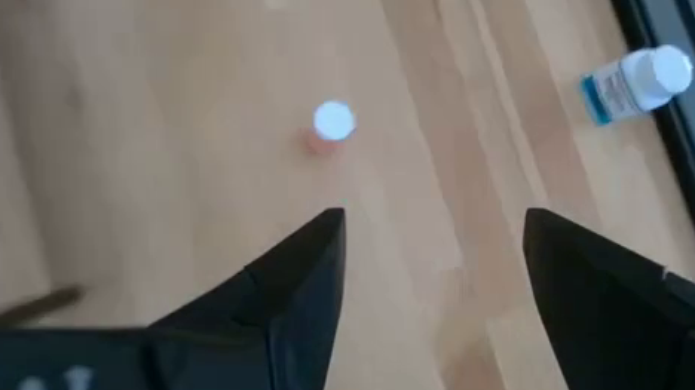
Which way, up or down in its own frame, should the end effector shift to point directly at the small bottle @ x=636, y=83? down
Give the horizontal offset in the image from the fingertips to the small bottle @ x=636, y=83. 7.8 inches to the right
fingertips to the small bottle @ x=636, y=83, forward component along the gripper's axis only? about 11.5 inches
